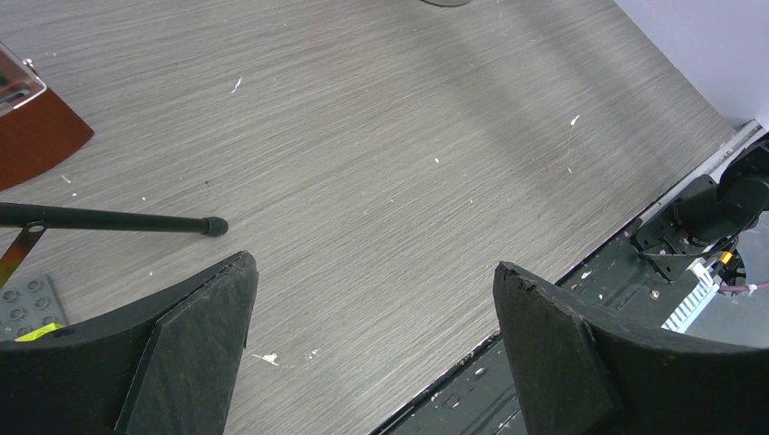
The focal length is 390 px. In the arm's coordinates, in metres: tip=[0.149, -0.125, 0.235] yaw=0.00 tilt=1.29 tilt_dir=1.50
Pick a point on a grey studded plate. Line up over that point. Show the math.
Grey studded plate: at (28, 304)
Where the gripper would land: (318, 338)
Error right in the image: about -0.227 m
Error up in the image: about 0.017 m
Image right, in the arm's axes = (cos(yaw), sin(yaw)) = (cos(0.00), sin(0.00)) = (1.000, 0.000)
Image up, in the arm's axes = (-sin(yaw), cos(yaw)) = (0.000, 1.000)
Move = error right * image right + error up * image up = -0.227 * (1.000, 0.000) + 0.017 * (0.000, 1.000) = (-0.227, 0.017) m
Target = tip + move = (0.149, -0.125) + (-0.227, 0.017) = (-0.078, -0.108) m
Distance to move = sqrt((-0.227)^2 + 0.017^2) = 0.228 m
Lined up already (within 0.02 m)? 0.228 >= 0.02, so no
